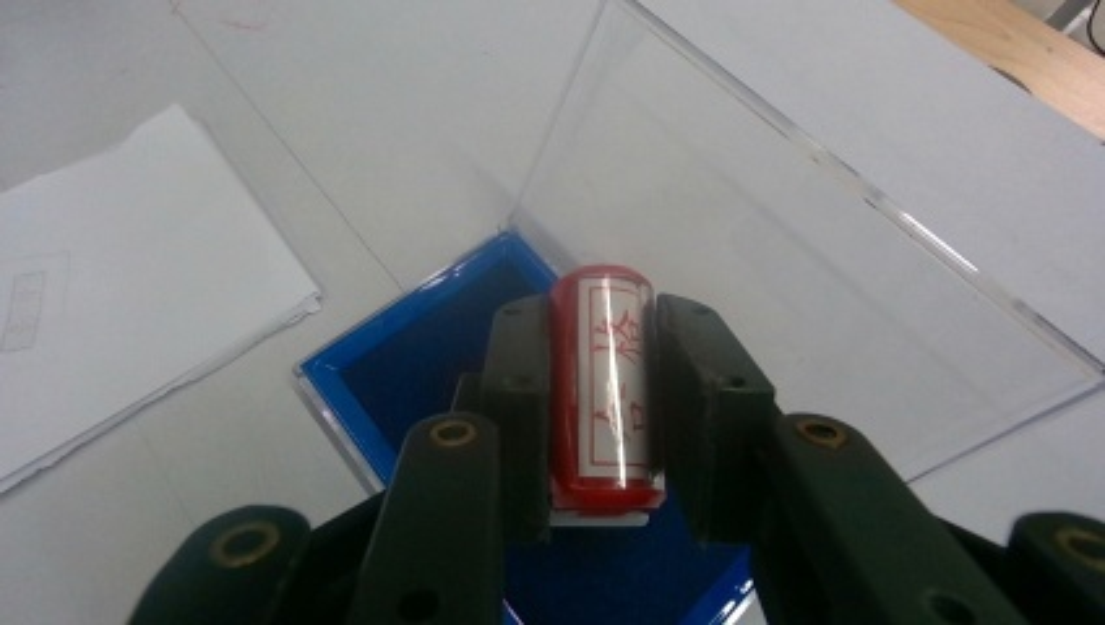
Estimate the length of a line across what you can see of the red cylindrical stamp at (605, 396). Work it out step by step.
True size: about 4.0 cm
Edges: (602, 266), (608, 513)
Size in pixels = sqrt((608 - 602)^2 + (513 - 266)^2) = 247 px
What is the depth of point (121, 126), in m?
0.227
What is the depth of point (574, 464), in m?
0.085
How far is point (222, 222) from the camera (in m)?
0.207
